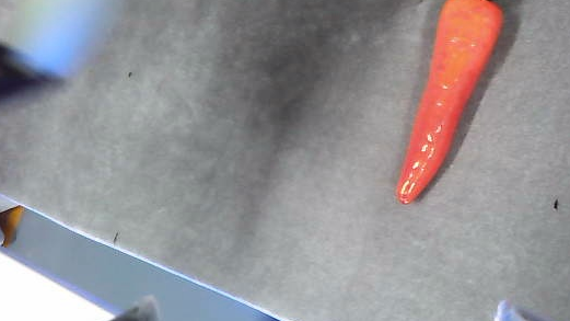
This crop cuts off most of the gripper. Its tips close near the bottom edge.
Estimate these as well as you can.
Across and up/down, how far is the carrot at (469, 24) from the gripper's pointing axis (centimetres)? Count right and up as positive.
[8.7, 7.4]
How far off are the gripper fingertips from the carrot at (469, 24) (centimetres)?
24.6
